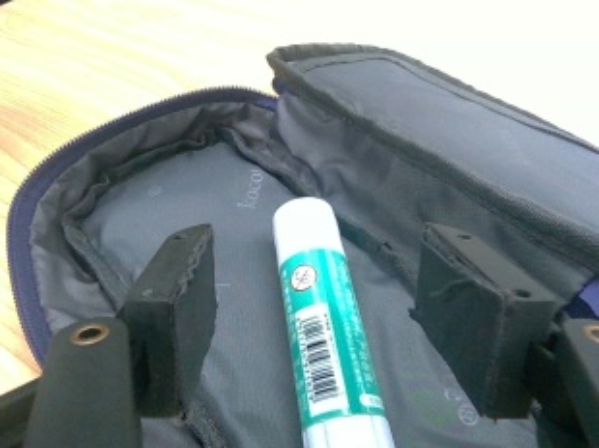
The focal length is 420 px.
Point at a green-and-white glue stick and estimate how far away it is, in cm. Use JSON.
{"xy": [327, 327], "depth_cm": 12.9}
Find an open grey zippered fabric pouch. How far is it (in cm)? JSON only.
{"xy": [491, 153], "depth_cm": 16.4}
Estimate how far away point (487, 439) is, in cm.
12.7
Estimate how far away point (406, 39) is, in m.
0.293
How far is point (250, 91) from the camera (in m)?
0.211
